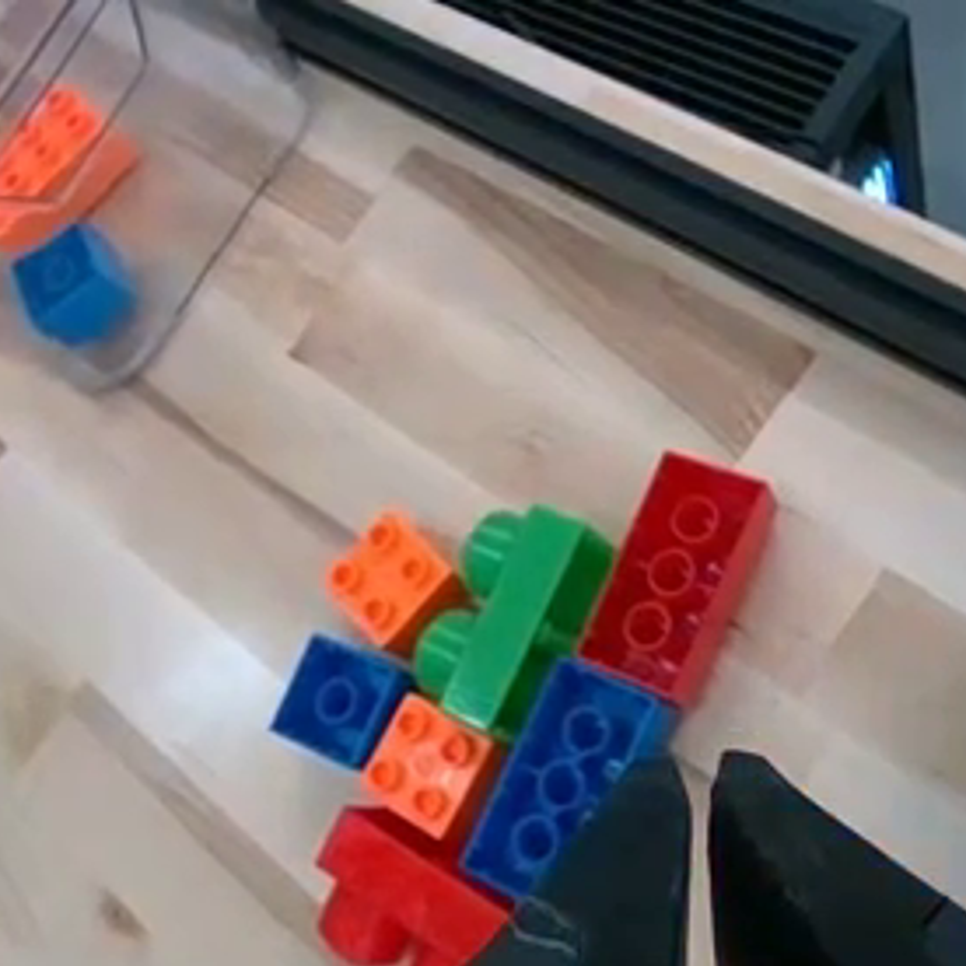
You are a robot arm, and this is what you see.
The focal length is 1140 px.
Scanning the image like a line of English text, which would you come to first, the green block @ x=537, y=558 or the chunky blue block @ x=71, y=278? The chunky blue block.
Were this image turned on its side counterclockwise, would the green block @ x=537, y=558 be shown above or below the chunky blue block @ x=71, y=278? Above.
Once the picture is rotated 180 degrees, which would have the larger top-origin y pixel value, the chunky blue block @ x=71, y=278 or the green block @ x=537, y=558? The chunky blue block.
